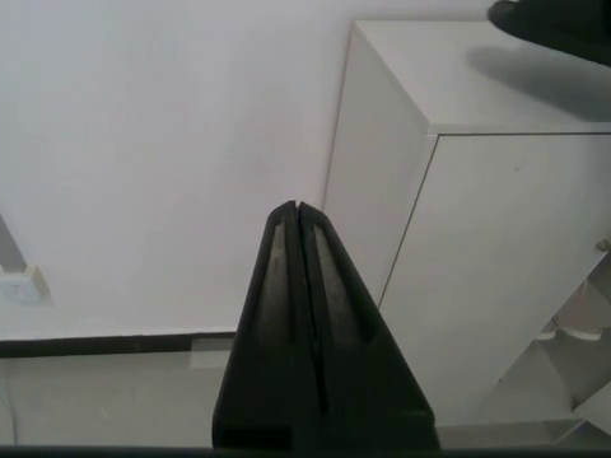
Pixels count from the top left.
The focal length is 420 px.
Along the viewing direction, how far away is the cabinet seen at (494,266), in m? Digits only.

0.425

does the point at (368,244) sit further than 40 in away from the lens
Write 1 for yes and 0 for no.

0

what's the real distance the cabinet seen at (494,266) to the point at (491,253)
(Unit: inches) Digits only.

0.9

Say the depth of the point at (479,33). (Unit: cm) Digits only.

45.4

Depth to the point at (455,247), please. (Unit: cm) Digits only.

39.1

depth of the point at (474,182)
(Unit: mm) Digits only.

339

